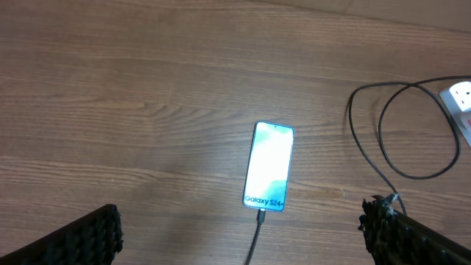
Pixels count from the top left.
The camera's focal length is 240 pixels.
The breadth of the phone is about 0.08 m.
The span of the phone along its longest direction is 0.16 m.
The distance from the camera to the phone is 0.43 m.
